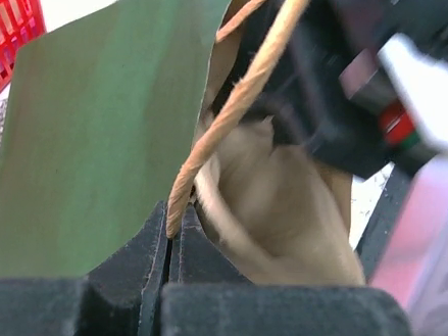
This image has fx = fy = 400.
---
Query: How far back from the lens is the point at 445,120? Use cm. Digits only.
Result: 7.4
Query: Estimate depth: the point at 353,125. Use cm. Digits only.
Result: 10.0
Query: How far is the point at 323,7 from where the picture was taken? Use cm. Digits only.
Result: 12.6
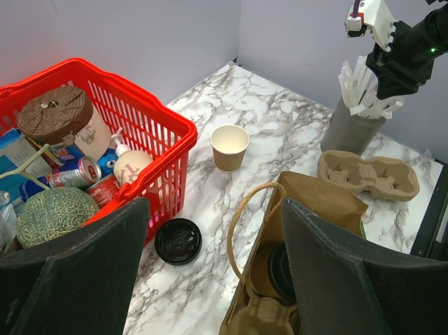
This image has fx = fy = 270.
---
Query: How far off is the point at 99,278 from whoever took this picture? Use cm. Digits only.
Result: 9.2
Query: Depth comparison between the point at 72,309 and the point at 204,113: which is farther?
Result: point at 204,113
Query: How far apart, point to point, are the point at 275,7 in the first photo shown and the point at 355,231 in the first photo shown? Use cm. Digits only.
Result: 34.7
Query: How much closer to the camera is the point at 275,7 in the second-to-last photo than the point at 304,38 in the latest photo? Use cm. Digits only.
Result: 63.9
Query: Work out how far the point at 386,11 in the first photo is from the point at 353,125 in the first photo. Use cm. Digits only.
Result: 2.8
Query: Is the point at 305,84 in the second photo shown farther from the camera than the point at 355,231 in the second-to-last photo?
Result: Yep.
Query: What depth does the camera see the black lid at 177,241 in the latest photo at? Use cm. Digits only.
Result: 53.9
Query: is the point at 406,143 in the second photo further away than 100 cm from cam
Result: Nope.
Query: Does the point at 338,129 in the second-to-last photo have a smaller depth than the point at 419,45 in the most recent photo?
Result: Yep.
